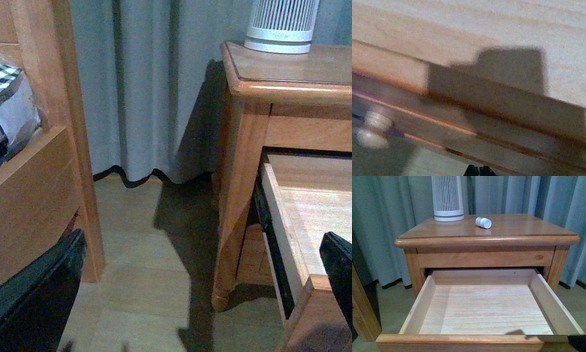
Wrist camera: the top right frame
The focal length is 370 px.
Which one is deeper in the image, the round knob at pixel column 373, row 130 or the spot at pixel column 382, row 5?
the spot at pixel column 382, row 5
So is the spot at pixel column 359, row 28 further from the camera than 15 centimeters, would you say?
yes
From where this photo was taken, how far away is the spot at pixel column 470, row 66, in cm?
26.8 centimeters
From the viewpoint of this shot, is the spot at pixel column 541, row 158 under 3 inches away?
no
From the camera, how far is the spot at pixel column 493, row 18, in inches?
11.1 inches
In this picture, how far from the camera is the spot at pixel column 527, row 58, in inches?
10.5 inches
